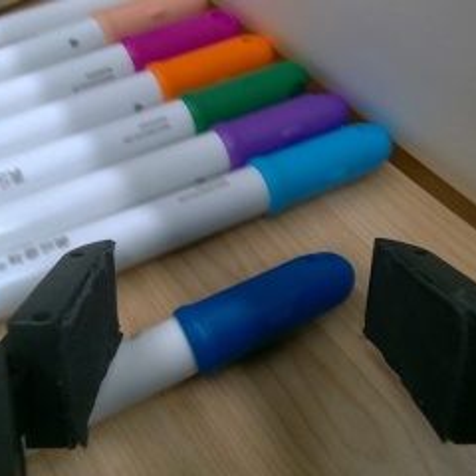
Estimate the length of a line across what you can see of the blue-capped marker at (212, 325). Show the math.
True size ≈ 1.5 cm
Endpoints: (202, 302), (228, 362)
Apparent size = √((228 - 202)² + (362 - 302)²) = 65 px
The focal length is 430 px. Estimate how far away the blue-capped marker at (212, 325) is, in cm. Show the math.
Depth = focal length × true size / apparent size = 430 × 1.5 / 65 = 9.9 cm
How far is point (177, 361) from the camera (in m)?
0.097
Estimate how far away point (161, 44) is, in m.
0.152
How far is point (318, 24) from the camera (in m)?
0.135
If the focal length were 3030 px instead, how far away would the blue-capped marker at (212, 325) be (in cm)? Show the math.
Depth = focal length × true size / apparent size = 3030 × 1.5 / 65 = 69.9 cm
